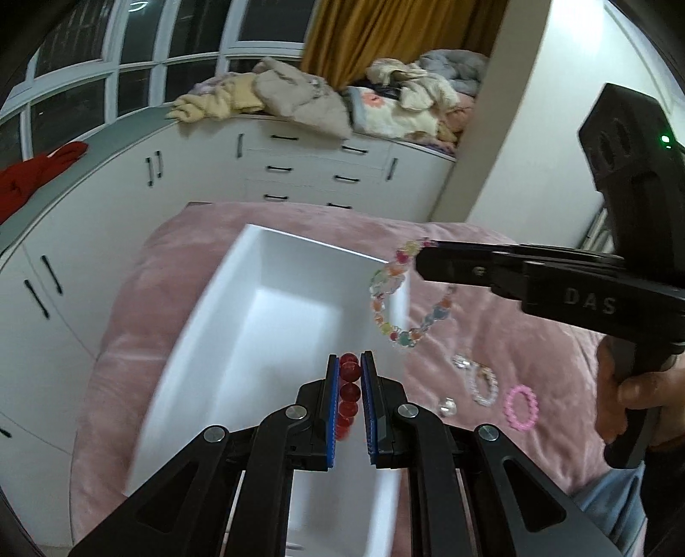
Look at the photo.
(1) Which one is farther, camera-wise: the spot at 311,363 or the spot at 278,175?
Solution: I'd go with the spot at 278,175.
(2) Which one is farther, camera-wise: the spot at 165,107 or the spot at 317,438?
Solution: I'd go with the spot at 165,107.
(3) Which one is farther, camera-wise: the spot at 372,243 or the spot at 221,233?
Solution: I'd go with the spot at 372,243.
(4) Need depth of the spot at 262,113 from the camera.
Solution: It's about 1004mm away.
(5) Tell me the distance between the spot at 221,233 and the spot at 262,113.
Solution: Straight line: 1018mm.
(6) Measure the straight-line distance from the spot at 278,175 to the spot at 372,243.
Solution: That's roughly 1059mm.
